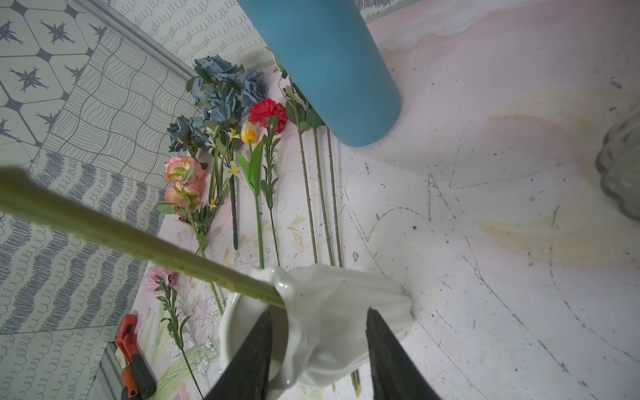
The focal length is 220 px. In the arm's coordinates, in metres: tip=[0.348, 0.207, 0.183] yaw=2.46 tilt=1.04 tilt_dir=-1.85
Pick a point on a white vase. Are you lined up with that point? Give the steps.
White vase: pixel (346, 311)
Going straight down, the gripper lands at: (318, 323)
Offset right in the picture: about -0.006 m, after correcting for the viewing angle (in raw pixels, the point is right of the landing spot)
Offset up in the picture: about 0.004 m
Picture right, in the arm's axes = (cos(yaw), sin(yaw)) = (cos(2.46), sin(2.46)) = (-0.777, 0.630)
Picture up, in the arm's axes = (-sin(yaw), cos(yaw)) = (-0.630, -0.777)
Move = offset right * picture right + offset up * picture up = -0.006 * (-0.777, 0.630) + 0.004 * (-0.630, -0.777) = (0.002, -0.007) m
Goal = tip + move = (0.348, 0.207) + (0.002, -0.007) = (0.350, 0.200) m
Distance to move = sqrt(0.002^2 + (-0.007)^2) = 0.007 m
Lined up (within 0.02 m)? 0.007 < 0.02, so yes
